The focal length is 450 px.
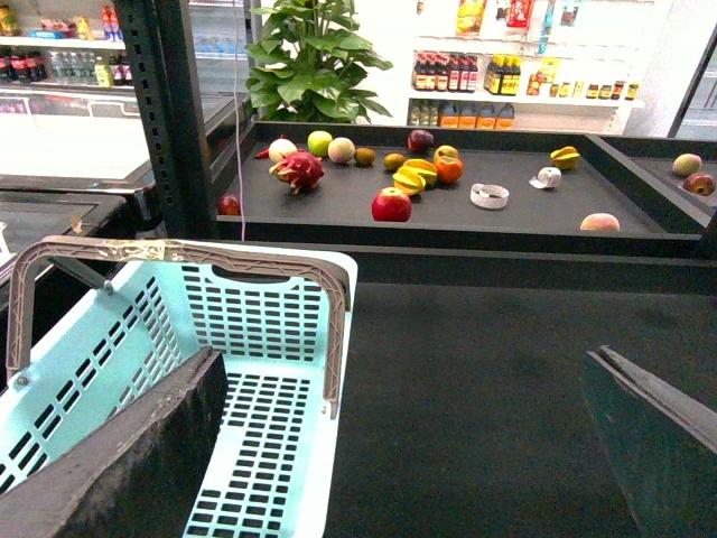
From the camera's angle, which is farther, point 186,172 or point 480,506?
point 186,172

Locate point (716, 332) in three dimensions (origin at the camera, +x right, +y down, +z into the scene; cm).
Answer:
(64.5, 10.2, 79.8)

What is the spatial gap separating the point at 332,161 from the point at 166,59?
2.487ft

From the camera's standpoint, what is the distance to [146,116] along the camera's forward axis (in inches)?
29.81

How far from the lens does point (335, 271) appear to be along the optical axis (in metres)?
0.368

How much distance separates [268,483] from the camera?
0.524 metres

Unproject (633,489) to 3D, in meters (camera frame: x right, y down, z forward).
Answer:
(0.053, 0.041, 0.085)

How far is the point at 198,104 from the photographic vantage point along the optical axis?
803 millimetres

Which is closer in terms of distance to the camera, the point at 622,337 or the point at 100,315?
the point at 100,315

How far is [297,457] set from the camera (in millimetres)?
553

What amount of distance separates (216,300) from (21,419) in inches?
10.64

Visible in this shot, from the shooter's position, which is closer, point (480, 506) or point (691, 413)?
point (691, 413)

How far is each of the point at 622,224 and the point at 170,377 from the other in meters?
1.291

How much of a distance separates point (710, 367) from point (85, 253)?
898 mm

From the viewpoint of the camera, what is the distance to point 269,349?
25.89 inches

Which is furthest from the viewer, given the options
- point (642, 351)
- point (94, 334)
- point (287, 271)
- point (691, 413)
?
point (642, 351)

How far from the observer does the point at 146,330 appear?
22.22 inches

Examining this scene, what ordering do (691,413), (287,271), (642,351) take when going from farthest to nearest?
1. (642,351)
2. (287,271)
3. (691,413)

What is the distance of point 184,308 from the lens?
2.060 ft

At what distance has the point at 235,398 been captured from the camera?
622 millimetres

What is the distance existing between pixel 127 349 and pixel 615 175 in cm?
141.7

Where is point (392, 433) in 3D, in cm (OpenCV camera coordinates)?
(4.6, 20.9, 59.3)

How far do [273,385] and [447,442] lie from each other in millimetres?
254
